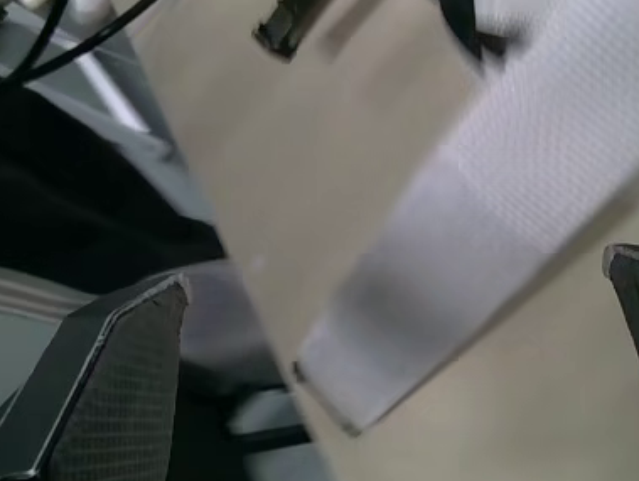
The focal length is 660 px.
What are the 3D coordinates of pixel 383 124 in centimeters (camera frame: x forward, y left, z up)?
(22.6, -2.2, 4.0)

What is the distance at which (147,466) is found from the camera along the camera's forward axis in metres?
0.084

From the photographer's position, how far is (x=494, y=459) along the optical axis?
0.496 feet

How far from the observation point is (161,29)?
316mm

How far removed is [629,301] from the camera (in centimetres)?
9.5

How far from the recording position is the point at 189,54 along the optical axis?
302 mm

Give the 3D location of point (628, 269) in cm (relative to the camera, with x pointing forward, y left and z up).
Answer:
(9.6, -4.6, -0.4)

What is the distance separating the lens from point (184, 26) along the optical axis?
30.9 centimetres

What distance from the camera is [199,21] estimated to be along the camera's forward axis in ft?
1.004

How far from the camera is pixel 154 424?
0.088 m

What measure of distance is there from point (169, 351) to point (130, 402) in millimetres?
19

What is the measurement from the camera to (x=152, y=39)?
12.45 inches

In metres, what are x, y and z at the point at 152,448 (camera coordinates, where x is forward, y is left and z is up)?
(0.086, 0.021, -0.027)
